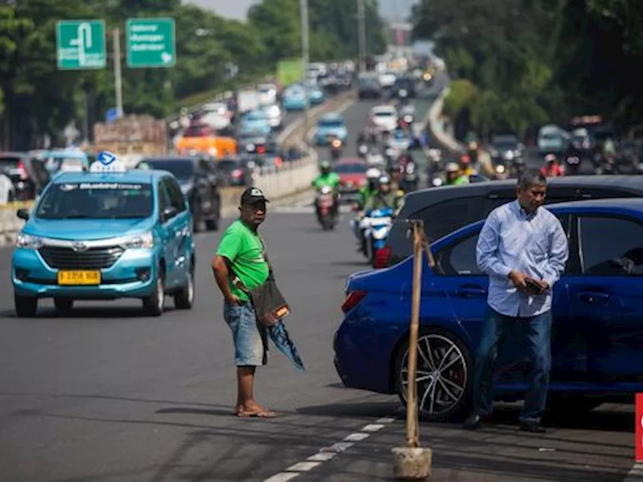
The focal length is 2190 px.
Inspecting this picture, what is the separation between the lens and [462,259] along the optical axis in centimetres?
1497

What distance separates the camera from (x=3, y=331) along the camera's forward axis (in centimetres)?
2295

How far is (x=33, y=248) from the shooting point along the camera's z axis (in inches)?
983

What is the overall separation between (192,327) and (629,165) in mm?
43655

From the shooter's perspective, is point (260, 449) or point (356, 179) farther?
point (356, 179)

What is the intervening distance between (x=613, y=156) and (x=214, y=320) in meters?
53.7

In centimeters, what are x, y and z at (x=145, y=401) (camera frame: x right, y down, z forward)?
(-131, 119, 1627)

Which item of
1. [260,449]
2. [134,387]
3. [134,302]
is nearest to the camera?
[260,449]

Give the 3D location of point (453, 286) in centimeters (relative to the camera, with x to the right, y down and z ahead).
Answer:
(88, 30, 1472)

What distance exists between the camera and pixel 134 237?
25.0 m

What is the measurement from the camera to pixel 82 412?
15.6m

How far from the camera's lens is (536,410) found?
13924 millimetres

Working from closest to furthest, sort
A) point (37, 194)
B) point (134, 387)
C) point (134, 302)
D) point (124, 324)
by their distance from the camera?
point (134, 387), point (124, 324), point (134, 302), point (37, 194)

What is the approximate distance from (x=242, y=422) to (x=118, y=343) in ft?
22.8

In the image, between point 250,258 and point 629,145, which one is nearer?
point 250,258

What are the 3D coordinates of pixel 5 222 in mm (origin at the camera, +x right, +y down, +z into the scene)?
(-7050, -410, 48730)

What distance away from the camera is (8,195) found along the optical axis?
52537 millimetres

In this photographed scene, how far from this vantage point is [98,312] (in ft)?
86.2

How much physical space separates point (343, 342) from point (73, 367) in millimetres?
4586

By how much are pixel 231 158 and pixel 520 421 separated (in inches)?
2431

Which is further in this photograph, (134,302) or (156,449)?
(134,302)

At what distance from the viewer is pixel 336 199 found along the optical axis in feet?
165

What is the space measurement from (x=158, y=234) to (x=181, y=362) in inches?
245
